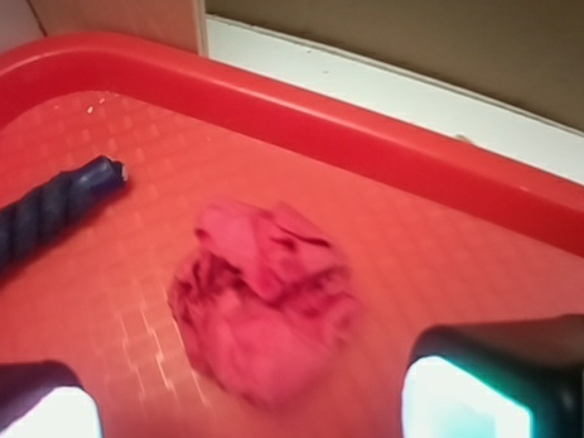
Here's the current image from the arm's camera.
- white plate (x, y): white plate not found
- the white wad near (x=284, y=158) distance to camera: no white wad in view
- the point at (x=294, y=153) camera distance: 15.7 cm
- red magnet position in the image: no red magnet in this image
